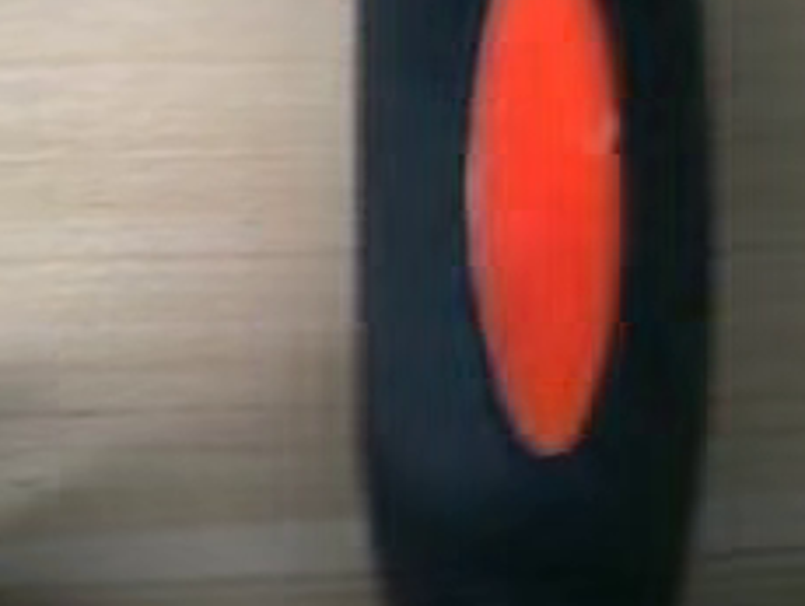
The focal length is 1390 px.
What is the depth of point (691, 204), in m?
0.09
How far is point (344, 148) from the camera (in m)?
0.11
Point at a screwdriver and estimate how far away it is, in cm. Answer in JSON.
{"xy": [537, 131], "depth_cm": 8.5}
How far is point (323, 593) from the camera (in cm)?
10.4
